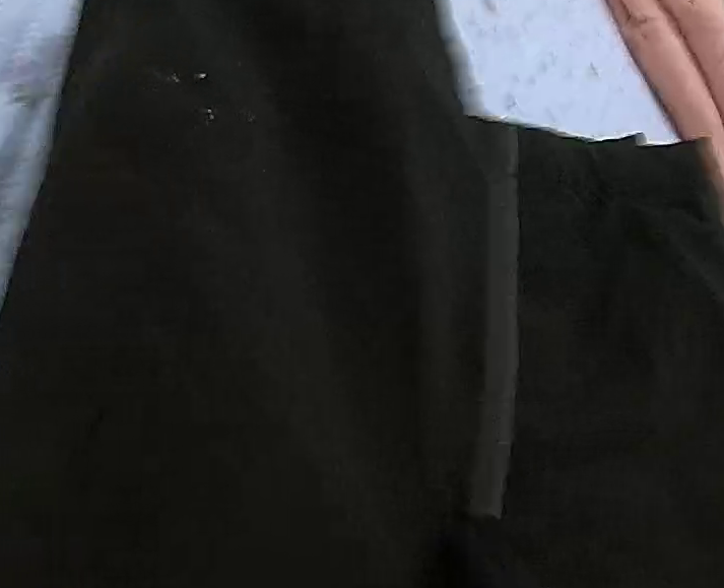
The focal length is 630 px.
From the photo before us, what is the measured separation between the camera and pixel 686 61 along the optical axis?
0.75m

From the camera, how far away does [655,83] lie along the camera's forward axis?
779 mm

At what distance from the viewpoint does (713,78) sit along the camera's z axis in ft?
2.59

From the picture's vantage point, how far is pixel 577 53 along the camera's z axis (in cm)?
46.0

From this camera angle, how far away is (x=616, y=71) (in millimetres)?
583

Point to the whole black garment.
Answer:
(257, 371)

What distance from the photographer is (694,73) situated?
0.77m
